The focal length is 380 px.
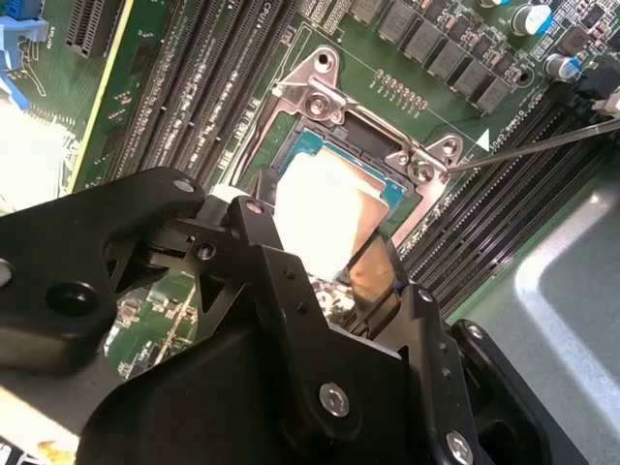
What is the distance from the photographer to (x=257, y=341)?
0.076 m

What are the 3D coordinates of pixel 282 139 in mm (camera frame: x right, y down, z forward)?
(-10, -34, 139)

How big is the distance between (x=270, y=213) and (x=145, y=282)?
40 mm

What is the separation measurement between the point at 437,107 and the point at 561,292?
8.9cm

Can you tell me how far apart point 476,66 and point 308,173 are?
6.5 cm

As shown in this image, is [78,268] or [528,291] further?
[528,291]

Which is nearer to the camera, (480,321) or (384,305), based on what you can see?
(384,305)

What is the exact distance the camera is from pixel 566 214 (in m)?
0.157

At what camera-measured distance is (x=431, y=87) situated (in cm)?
13.1

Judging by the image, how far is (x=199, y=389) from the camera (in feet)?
0.201

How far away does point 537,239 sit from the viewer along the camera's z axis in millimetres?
162

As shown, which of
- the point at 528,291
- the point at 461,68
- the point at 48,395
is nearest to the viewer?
the point at 48,395

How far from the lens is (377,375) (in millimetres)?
83

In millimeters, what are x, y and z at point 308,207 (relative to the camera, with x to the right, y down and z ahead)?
(0, -9, 140)

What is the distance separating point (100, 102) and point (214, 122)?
0.040 m

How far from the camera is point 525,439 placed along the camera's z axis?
86 millimetres

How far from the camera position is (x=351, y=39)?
12.3cm

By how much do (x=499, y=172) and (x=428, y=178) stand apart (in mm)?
29

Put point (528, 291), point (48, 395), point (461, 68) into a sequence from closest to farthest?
point (48, 395) < point (461, 68) < point (528, 291)

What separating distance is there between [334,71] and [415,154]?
4.1cm

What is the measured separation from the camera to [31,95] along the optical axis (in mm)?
131

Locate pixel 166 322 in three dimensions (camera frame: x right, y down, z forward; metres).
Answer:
(-0.069, 0.044, 0.184)

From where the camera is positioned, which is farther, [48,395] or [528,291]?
[528,291]
